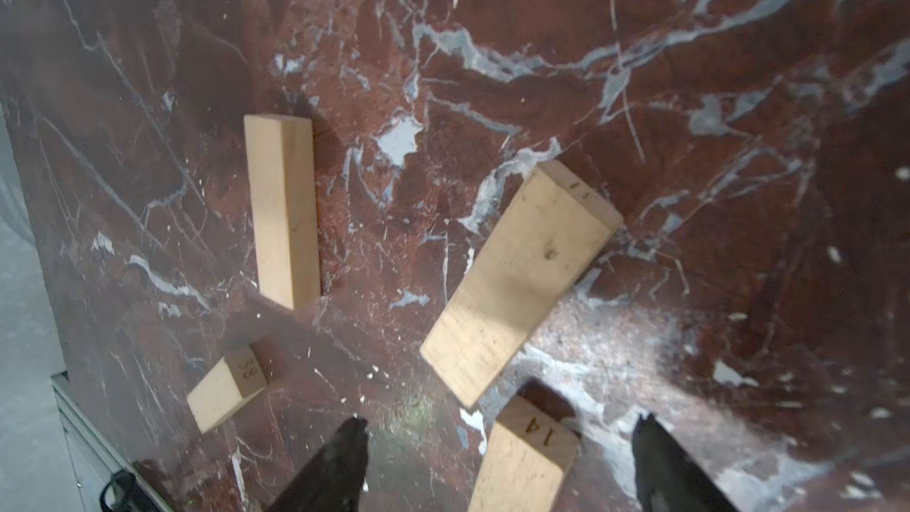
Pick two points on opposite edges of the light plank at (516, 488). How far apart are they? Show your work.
Real span ≈ 2.7 cm
Endpoints: (479, 476), (555, 501)
Span in pixels = √((555 - 479)² + (501 - 476)²) = 80 px
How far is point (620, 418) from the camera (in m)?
0.12
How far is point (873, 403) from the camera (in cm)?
8.6
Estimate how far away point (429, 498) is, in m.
0.17
